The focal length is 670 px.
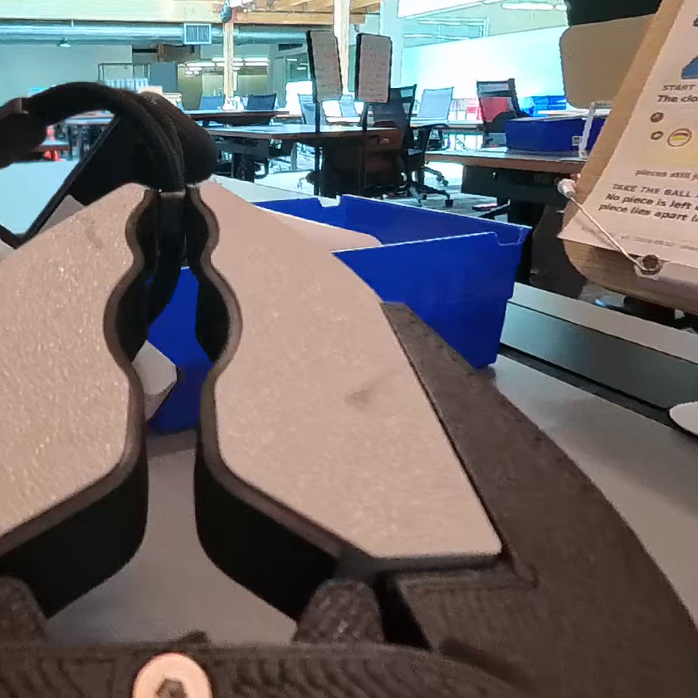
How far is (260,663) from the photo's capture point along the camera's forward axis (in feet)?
0.19

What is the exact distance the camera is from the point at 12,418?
0.07 metres

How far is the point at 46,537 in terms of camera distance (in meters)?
0.07

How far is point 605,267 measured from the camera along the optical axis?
0.42m

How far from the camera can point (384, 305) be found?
100 millimetres

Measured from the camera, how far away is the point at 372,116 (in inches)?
154.68

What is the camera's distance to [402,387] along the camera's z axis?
88mm

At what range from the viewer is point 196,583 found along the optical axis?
11.16 inches

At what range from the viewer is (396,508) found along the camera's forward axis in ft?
0.25
